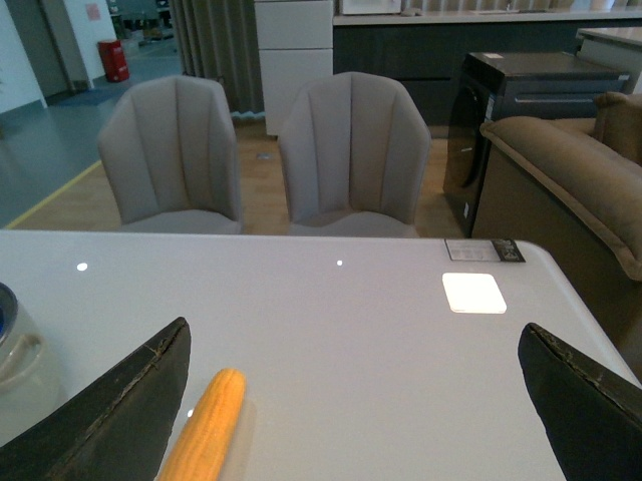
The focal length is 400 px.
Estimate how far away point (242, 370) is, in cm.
51.9
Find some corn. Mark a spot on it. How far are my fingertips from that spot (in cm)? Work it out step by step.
Where the fingertips would meet: at (352, 334), depth ≈ 10.0 cm
Corn: at (197, 456), depth ≈ 36.5 cm
Forward = object depth - fingertip depth = 36.5 - 10.0 = 26.5 cm
Right of the fingertips ≈ -12.2 cm
Down from the fingertips ≈ 17.2 cm
Straight-line distance = √(forward² + right² + down²) = √(26.5² + (-12.2)² + 17.2²) = 33.9 cm
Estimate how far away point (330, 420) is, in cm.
46.0
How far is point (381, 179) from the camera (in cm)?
128.3
